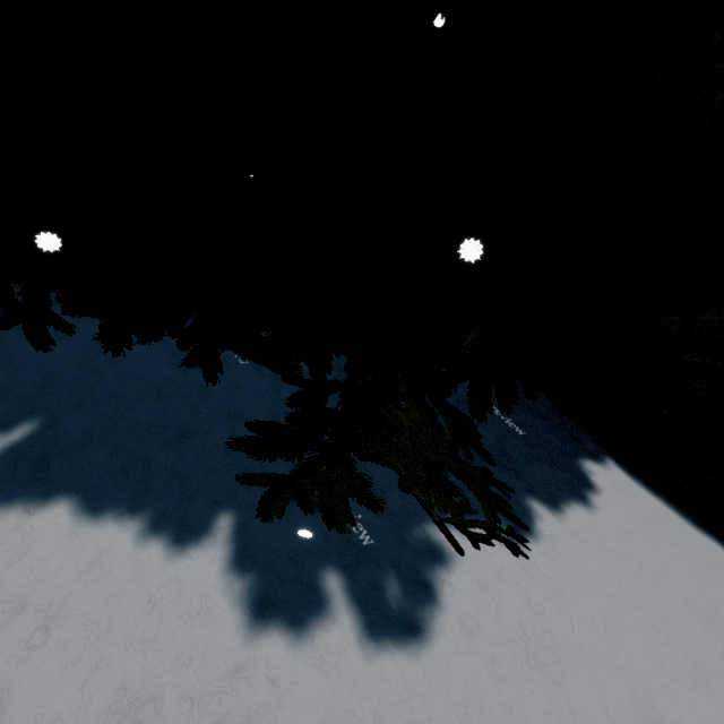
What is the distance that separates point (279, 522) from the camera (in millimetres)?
3115

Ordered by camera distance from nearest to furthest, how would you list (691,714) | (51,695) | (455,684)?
(51,695)
(455,684)
(691,714)

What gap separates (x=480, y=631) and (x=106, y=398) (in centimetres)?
400

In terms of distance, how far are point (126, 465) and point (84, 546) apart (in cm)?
69

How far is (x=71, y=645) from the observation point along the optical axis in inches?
88.8

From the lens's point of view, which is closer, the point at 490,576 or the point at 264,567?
the point at 264,567

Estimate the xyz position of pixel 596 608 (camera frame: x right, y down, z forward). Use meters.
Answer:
(2.04, 2.13, 3.14)

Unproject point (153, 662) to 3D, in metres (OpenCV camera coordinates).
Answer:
(-1.31, 1.89, 2.28)

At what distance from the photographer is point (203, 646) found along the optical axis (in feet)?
7.83

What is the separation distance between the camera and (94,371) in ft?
12.7

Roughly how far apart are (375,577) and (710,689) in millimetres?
2770

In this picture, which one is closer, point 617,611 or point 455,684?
point 455,684

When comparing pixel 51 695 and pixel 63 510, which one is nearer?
pixel 51 695

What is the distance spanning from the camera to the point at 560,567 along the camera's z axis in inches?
132

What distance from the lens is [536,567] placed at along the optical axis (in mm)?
3307

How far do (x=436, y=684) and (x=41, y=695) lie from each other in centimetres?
241

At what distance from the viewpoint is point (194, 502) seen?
121 inches

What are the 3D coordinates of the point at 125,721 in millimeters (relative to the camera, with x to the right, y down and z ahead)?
(-1353, 2050, 2066)

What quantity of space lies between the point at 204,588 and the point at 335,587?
96cm

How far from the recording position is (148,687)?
2.19 meters

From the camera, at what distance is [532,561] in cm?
334

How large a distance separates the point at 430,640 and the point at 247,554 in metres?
1.53

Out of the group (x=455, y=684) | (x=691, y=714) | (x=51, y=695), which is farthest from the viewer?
(x=691, y=714)
